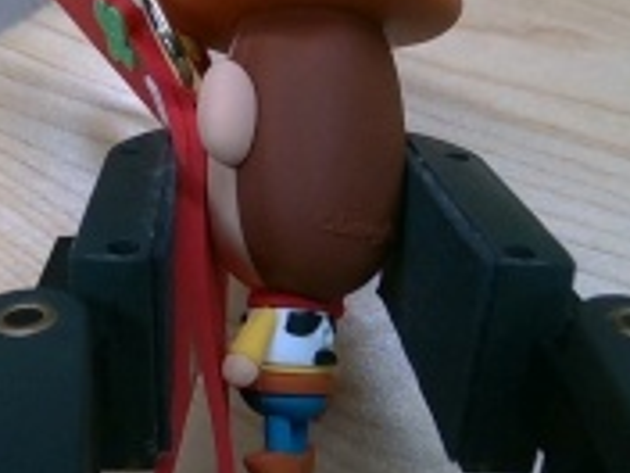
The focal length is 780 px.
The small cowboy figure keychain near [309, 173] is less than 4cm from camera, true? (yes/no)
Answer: No.
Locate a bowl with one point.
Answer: There isn't a bowl in this view.
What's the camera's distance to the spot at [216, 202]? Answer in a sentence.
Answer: Relative to the camera, the spot at [216, 202] sits at a depth of 9.1cm.
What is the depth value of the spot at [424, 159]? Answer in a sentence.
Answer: The spot at [424, 159] sits 9.2cm from the camera.
